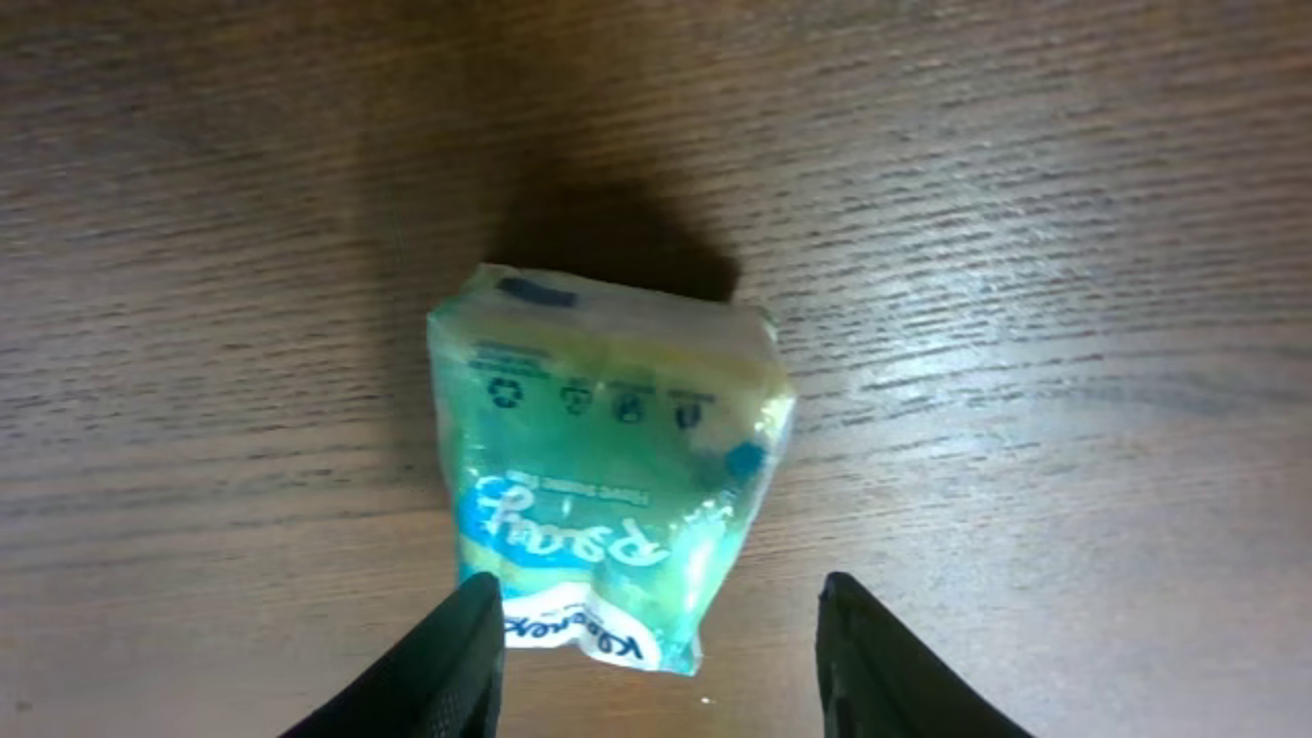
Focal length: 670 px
Does the green packet fit in 0.025 metres of space side to side?
(1) No
(2) Yes
1
What's the depth to the green packet?
(1) 0.091 metres
(2) 0.160 metres
1
